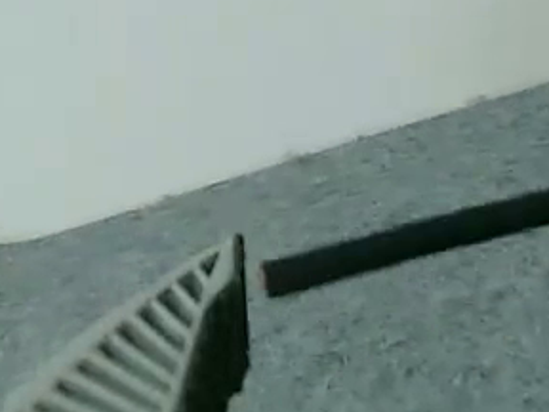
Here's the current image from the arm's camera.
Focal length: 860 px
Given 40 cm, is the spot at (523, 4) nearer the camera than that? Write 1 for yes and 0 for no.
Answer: 0
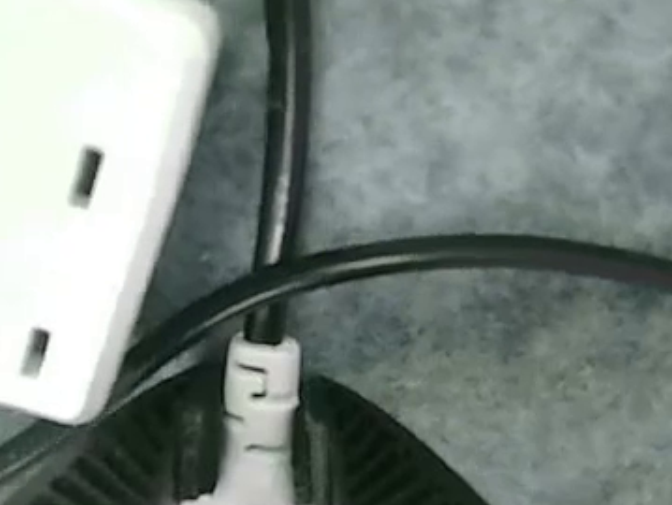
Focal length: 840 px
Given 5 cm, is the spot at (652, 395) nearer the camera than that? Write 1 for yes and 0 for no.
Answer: 0
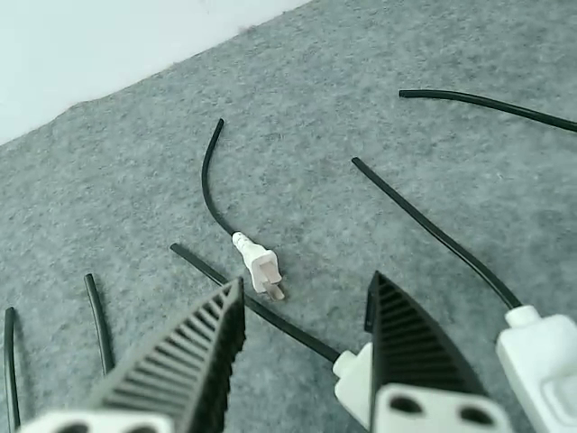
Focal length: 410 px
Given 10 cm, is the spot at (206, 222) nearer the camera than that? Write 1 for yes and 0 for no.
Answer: 0
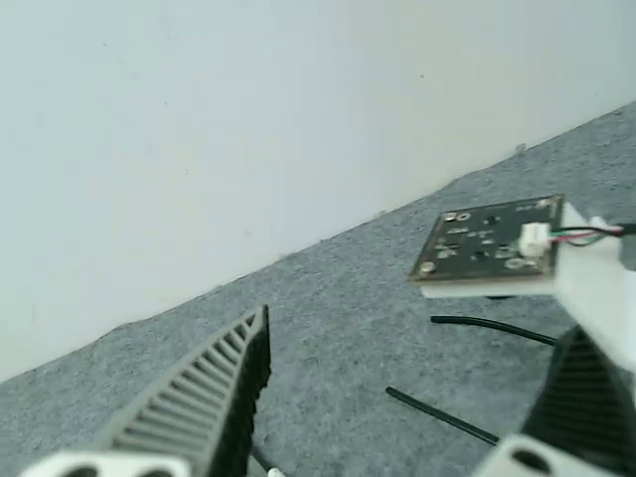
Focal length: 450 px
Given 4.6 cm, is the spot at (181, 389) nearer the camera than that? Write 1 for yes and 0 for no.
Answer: 0
